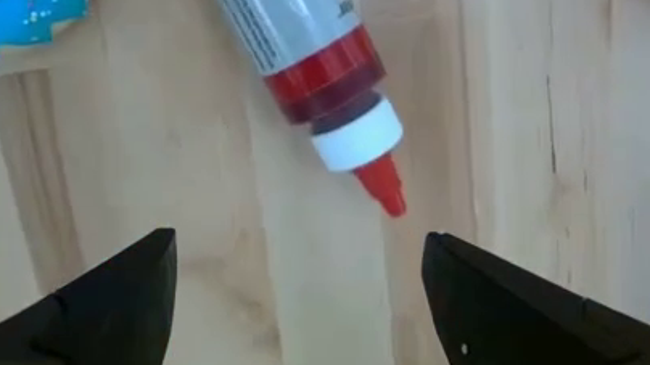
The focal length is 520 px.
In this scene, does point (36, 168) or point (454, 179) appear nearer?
point (36, 168)

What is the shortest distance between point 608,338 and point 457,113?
5.24 inches

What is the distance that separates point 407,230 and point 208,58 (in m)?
0.097

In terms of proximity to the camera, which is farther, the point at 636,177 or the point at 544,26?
the point at 636,177

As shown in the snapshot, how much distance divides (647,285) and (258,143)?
0.166 metres

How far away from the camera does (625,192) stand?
215mm

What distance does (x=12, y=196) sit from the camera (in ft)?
0.569

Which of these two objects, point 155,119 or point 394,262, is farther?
point 394,262

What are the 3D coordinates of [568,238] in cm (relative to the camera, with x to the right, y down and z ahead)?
(9.3, 2.1, 21.6)

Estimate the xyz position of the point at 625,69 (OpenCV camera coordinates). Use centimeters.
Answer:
(10.6, -4.1, 20.1)

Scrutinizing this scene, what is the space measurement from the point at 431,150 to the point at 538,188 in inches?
1.76

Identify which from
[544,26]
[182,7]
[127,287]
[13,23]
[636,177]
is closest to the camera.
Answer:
[127,287]

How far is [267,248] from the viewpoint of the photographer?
0.642ft

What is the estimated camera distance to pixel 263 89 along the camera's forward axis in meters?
0.180

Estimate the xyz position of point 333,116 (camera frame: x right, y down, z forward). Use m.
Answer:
(0.002, -0.020, 0.157)

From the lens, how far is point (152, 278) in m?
0.082

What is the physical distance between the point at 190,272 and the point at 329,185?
0.061m

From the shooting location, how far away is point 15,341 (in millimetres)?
57

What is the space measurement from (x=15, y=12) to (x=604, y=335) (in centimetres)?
15.3

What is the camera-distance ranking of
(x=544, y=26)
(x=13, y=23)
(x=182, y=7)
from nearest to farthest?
(x=13, y=23)
(x=182, y=7)
(x=544, y=26)

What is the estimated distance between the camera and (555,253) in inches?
8.53

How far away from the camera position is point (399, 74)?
0.614 feet

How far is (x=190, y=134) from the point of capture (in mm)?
179
